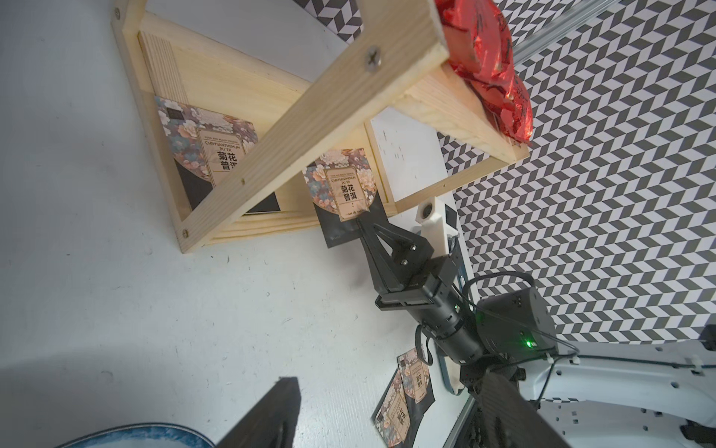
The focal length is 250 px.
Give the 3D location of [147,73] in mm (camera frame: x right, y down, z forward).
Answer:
(-199, -133, 214)

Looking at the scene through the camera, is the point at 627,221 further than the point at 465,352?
Yes

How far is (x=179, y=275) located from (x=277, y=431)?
7.14 inches

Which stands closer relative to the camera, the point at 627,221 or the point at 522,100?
the point at 522,100

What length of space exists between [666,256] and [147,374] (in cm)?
88.5

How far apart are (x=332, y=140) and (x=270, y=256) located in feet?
0.643

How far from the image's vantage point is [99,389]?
157 mm

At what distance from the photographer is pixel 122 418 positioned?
0.161 meters

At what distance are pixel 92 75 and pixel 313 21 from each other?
363 mm

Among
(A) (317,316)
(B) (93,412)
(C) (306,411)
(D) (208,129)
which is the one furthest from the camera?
(A) (317,316)

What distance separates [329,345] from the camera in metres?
0.299

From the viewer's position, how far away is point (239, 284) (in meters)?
0.237

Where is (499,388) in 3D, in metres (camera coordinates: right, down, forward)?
(0.040, 0.047, 0.084)

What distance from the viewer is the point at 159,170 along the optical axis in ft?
0.679

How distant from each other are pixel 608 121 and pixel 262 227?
0.781 meters

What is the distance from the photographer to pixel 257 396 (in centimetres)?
22.6

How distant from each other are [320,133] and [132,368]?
7.95 inches

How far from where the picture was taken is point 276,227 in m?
0.274

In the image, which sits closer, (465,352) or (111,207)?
(111,207)

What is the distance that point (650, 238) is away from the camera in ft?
1.841

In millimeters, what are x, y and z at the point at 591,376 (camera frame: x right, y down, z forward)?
(248, 150, 290)

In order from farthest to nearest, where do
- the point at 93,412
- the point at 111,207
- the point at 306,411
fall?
the point at 306,411 → the point at 111,207 → the point at 93,412

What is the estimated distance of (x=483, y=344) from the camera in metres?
0.296
